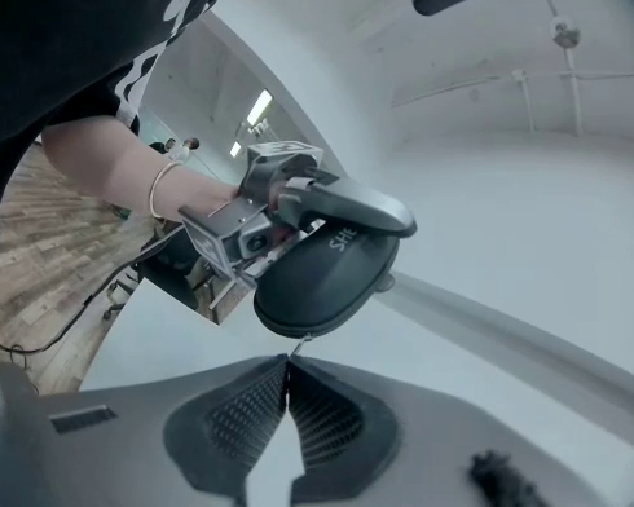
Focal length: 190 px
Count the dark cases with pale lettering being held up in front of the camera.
There is one.
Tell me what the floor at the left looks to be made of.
Wood or wood-look planks
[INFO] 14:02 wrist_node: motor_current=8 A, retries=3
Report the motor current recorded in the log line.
8 A
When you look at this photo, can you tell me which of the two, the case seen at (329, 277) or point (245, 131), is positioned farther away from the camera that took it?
point (245, 131)
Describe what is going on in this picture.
A person's arm, fitted with a metallic gripper-like device, reaches over a white surface with a rounded object while a pair of textured gripper jaws sits in the foreground.
